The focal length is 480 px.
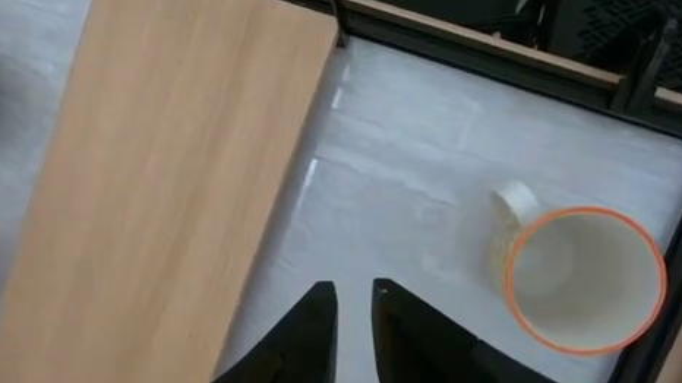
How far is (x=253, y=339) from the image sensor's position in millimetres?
399

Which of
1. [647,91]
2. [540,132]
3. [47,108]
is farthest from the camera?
[47,108]

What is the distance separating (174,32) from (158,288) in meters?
0.20

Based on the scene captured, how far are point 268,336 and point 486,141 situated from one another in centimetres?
34.1

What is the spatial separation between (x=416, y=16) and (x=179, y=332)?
30.8 cm

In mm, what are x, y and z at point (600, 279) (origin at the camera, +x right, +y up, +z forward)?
(170, -59, 320)

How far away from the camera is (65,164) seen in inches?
14.43

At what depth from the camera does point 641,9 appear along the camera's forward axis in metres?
0.64

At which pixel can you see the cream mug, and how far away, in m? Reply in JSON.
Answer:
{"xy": [584, 279], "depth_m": 0.344}

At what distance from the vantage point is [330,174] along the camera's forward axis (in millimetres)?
394

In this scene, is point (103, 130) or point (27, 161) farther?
point (27, 161)

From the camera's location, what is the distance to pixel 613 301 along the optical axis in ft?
0.96

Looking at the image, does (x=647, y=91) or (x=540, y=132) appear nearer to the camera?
(x=647, y=91)

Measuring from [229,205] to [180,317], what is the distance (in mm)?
98

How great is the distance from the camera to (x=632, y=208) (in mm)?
376

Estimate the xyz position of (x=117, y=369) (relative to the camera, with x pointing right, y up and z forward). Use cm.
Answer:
(-18.2, -14.4, 36.2)

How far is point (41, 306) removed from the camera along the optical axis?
0.37 metres

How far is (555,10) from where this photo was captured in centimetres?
65.1
